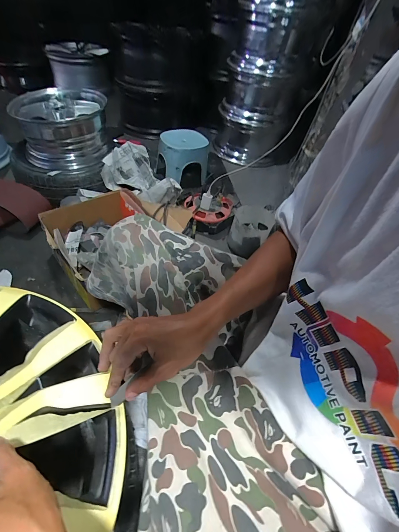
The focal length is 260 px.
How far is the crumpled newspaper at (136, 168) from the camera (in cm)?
117.8
